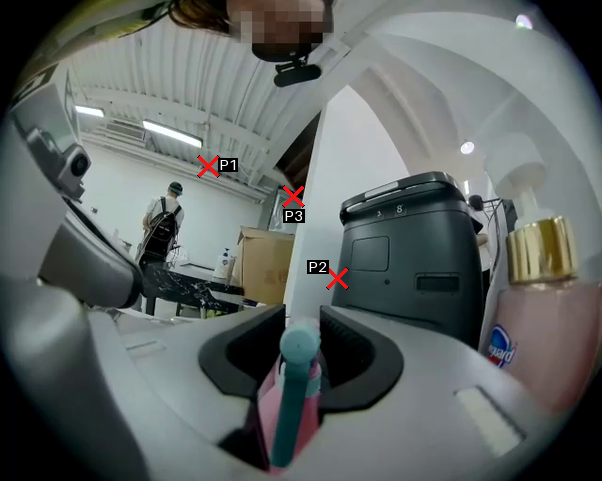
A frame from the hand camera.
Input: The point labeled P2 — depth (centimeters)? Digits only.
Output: 60
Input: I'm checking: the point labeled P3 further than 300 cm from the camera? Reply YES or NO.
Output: NO.
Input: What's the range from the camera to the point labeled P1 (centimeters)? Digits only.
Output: 265
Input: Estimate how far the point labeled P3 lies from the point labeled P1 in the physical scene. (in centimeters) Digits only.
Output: 244
